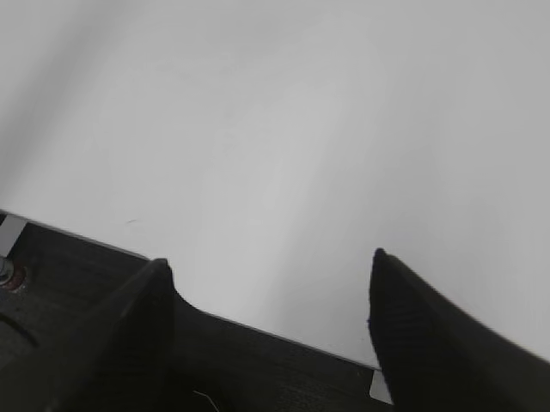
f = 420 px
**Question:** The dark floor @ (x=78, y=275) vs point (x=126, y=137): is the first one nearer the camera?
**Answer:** no

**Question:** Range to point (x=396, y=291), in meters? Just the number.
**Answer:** 0.099

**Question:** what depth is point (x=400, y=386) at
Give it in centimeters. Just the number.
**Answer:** 9.9

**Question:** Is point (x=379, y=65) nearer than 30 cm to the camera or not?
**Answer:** no

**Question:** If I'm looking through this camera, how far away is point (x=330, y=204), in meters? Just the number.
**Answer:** 0.343

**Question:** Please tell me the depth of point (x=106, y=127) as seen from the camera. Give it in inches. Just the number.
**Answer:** 15.0

